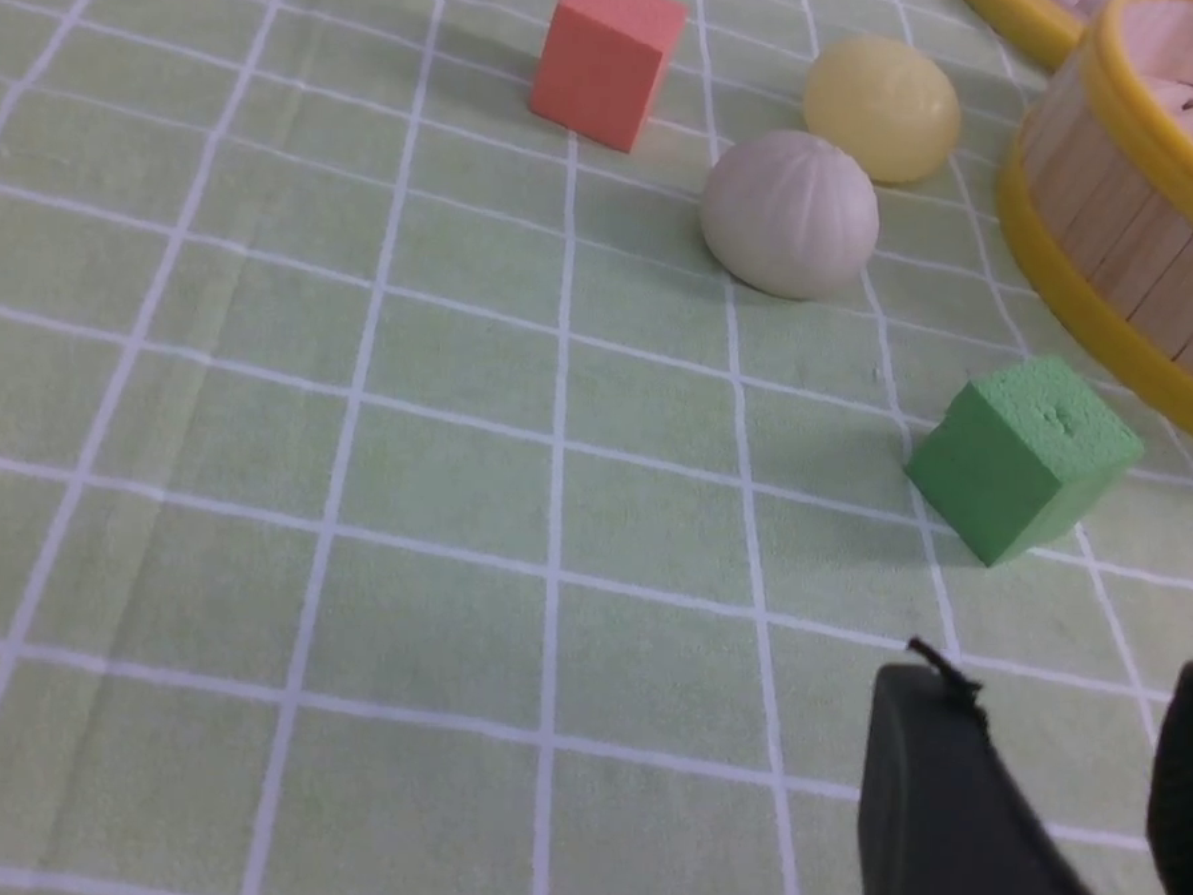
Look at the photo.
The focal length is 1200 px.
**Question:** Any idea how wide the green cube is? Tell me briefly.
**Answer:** The width of the green cube is 4.8 centimeters.

